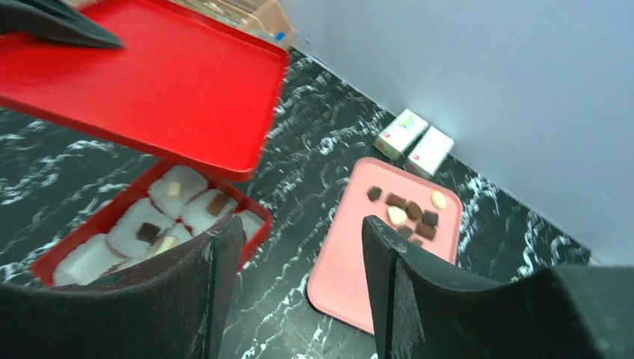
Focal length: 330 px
If this photo were flipped top-to-bottom, on which side would the red lid located at column 175, row 96 appear, right or left? left
Would the left arm have the shorter reach to the red lid located at column 175, row 96, if arms stood at the photo's left and right edges? yes
